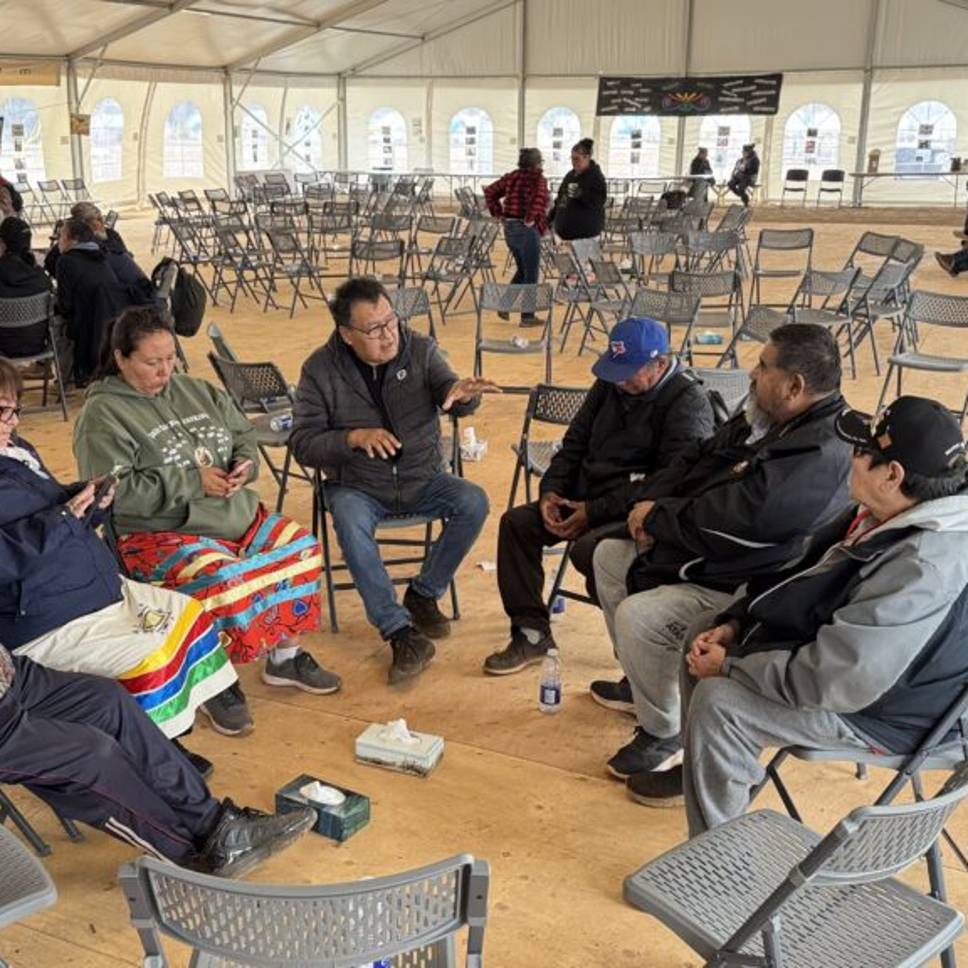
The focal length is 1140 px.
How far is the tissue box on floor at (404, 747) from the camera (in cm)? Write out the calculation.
Opposite edges: (357, 735), (442, 757)
Real size ≈ 25.0 cm
Apparent size = √((442 - 357)² + (757 - 735)²) = 88 px
Distance from the camera = focal length × real size / apparent size = 1140 × 25.0 / 88 = 323.9 cm
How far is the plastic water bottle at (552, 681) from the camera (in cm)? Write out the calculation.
Opposite edges: (551, 648), (550, 713)
Real size ≈ 20.2 cm
Apparent size = √((551 - 550)² + (713 - 648)²) = 65 px
Distance from the camera = focal length × real size / apparent size = 1140 × 20.2 / 65 = 354.3 cm
